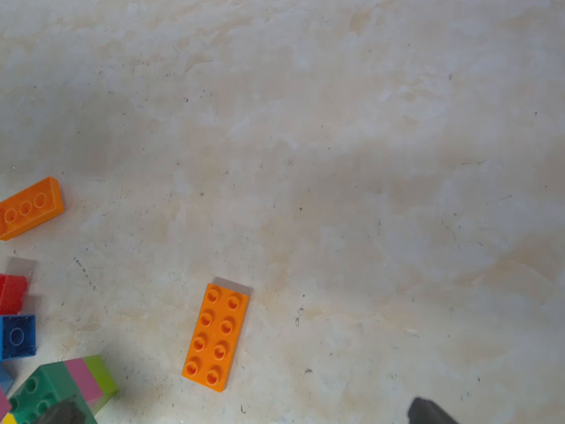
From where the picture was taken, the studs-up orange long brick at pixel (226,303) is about 10in away.
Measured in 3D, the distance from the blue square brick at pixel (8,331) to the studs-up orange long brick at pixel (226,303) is 7in.
